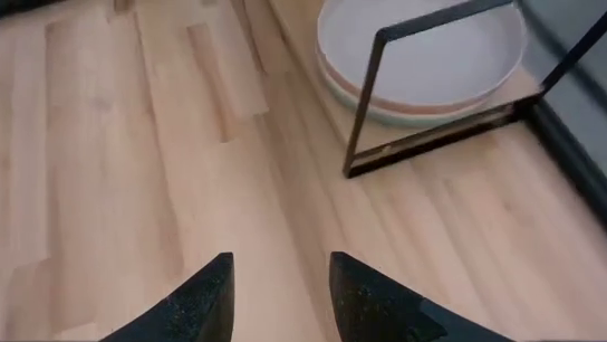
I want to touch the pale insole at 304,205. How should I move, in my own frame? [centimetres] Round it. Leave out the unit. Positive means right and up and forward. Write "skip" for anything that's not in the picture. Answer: skip
